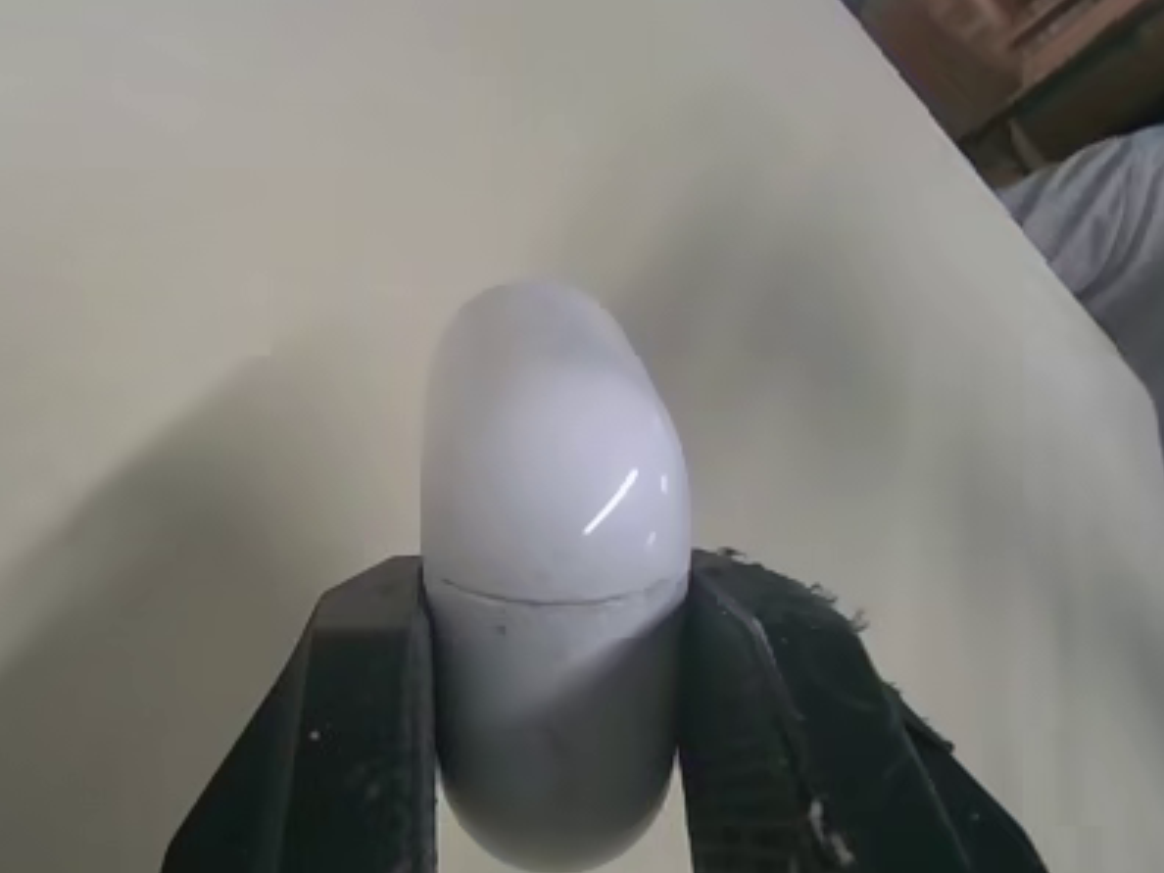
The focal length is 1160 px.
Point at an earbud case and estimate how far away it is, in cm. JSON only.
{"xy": [542, 498], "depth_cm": 7.8}
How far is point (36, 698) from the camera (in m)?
0.122
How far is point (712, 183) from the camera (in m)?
0.337
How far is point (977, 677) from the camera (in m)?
0.289
